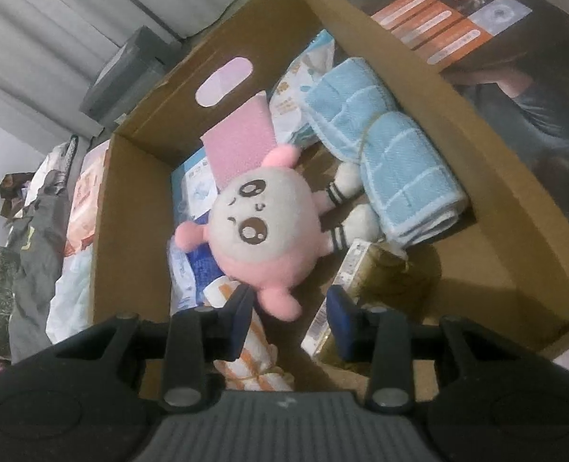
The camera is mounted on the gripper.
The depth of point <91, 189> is 55 cm.
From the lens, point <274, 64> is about 35 cm away.
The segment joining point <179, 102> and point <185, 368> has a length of 37 cm.
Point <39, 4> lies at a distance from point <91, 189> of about 223 cm.
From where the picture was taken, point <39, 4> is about 158 cm away.
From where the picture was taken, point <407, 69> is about 15 cm away.
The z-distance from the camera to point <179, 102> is 37 cm.
